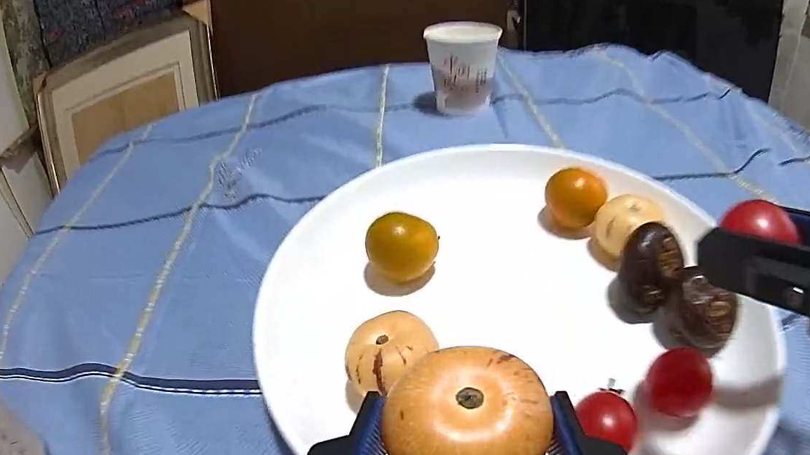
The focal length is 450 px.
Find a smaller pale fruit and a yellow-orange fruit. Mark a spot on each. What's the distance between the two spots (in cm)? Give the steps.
Smaller pale fruit: at (385, 350), depth: about 16.7 cm
Yellow-orange fruit: at (401, 246), depth: about 22.0 cm
Gap in the image plane: about 4.5 cm
Depth gap = 22.0 - 16.7 = 5.3 cm
Total distance = sqrt(gap in the image plane^2 + depth gap^2) = sqrt(4.5^2 + 5.3^2) = 7.0 cm
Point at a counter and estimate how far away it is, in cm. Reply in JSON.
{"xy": [132, 266], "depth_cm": 26.4}
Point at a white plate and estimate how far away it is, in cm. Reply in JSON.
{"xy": [487, 164], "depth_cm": 29.1}
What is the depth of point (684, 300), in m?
0.195
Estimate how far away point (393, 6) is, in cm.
101.1
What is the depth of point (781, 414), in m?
0.187
